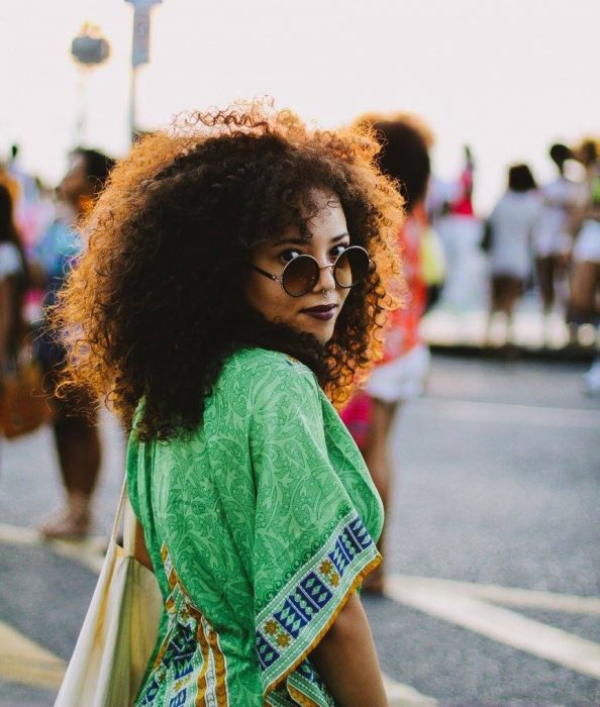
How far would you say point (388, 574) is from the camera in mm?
4758

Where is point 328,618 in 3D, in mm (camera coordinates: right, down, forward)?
(40, 365, 1580)

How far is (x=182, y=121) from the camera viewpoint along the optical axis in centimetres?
194

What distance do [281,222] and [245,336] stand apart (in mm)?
187

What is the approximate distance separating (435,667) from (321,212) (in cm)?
230

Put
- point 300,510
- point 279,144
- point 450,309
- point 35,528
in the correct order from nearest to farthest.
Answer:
point 300,510 < point 279,144 < point 35,528 < point 450,309

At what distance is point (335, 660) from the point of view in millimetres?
1605

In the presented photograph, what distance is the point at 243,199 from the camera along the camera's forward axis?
5.88ft

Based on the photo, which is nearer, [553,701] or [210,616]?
[210,616]

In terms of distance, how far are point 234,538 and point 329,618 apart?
18 cm

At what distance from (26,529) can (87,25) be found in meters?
2.35

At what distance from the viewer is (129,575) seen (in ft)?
6.34

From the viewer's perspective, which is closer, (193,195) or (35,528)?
(193,195)

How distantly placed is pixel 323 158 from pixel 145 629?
2.77 feet

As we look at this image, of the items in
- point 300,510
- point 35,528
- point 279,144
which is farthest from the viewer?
point 35,528

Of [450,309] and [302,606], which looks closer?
[302,606]

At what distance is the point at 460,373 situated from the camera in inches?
450

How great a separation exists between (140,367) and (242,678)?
531 mm

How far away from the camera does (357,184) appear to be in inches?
77.7

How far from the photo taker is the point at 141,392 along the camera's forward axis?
1931 millimetres

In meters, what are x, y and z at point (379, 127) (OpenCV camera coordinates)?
(0.29, -0.83, 4.22)

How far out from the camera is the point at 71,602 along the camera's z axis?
14.2ft

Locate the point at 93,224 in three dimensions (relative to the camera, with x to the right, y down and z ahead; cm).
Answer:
(-37, -23, 204)
